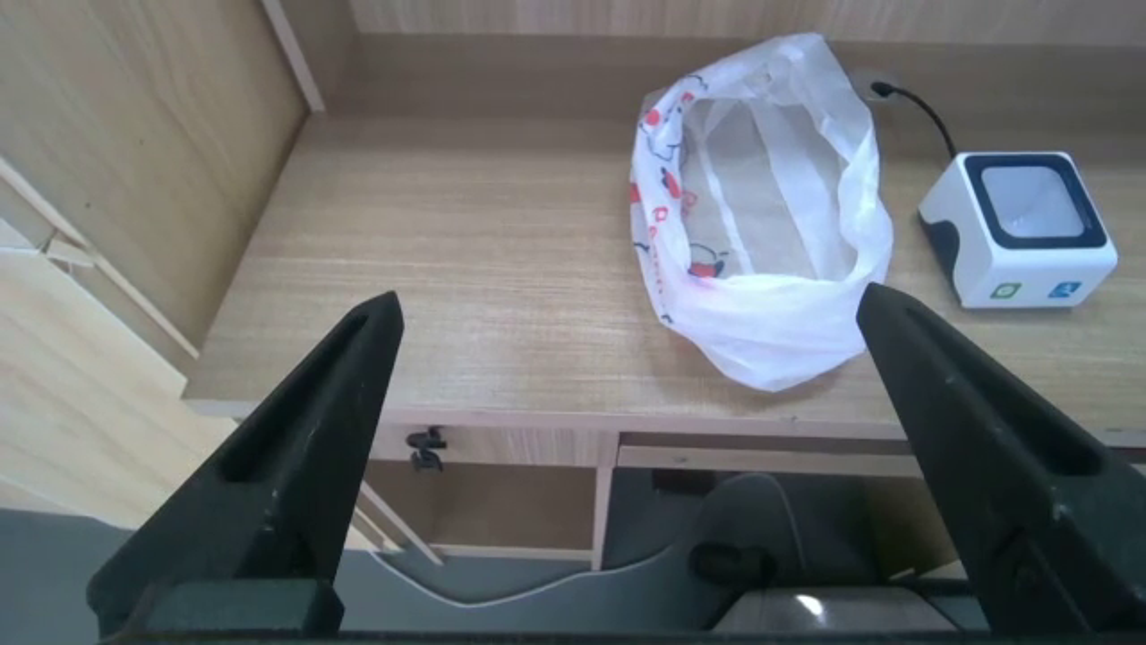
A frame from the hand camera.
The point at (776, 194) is 0.0 cm above the work surface.
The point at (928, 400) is 28.5 cm above the work surface.
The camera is 37.8 cm above the work surface.
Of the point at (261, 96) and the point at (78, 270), the point at (78, 270) is higher.
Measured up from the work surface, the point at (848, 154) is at 3.1 cm.
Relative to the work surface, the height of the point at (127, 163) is 10.5 cm.
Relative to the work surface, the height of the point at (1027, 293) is 2.3 cm.
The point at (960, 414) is 29.2 cm above the work surface.
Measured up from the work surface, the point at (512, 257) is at 0.0 cm.
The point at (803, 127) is 1.8 cm above the work surface.
